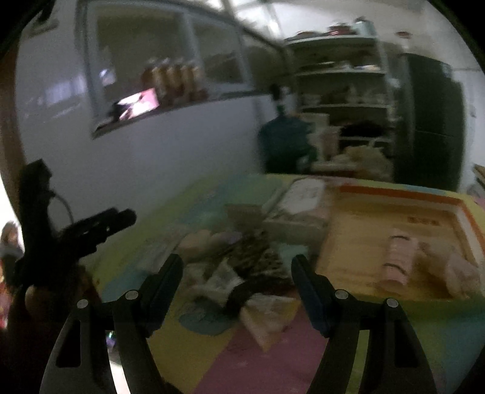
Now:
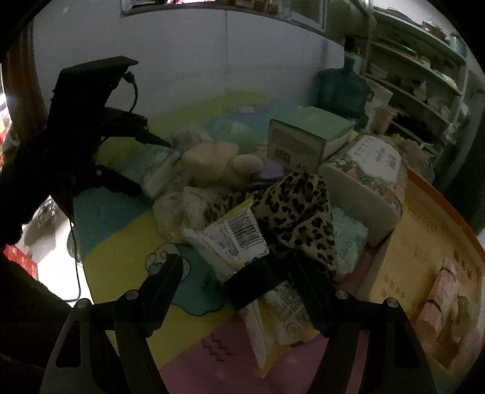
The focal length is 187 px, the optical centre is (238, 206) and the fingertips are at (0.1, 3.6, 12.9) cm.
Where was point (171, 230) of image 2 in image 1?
[185, 290]
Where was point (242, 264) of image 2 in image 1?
[230, 292]
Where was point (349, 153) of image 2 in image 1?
[279, 204]
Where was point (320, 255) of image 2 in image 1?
[274, 273]
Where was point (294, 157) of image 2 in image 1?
[247, 222]
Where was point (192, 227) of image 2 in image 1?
[197, 284]
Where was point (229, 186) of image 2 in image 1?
[213, 255]
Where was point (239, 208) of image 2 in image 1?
[220, 265]
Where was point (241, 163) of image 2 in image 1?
[214, 240]
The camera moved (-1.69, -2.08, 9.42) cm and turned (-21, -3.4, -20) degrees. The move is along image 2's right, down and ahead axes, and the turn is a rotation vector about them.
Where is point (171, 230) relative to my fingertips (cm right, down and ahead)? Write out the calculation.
Match in image 1: (185, 290)
Lens distortion: too large to triangulate
Estimated depth ~ 15.0 cm
Right of the camera ~ -5.7 cm
Down from the camera ~ 2.0 cm
Offset = (right, down, depth) - fingertips = (-5.7, 2.0, 15.0) - (0.1, 3.6, 12.9) = (-5.8, -1.6, 2.1) cm
Between the fingers? no
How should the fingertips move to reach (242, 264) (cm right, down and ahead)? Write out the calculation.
Match in image 1: (230, 292)
Lens distortion: too large to triangulate
Estimated depth ~ 10.4 cm
Right of the camera = (x - centre x) * depth / focal length = (242 - 238) * 10.4 / 187 = 0.2 cm
Down from the camera = (y - centre y) * depth / focal length = (264 - 206) * 10.4 / 187 = 3.2 cm
Offset = (right, down, depth) - fingertips = (0.2, 3.2, 10.4) - (0.1, 3.6, 12.9) = (0.1, -0.4, -2.5) cm
Between the fingers? yes
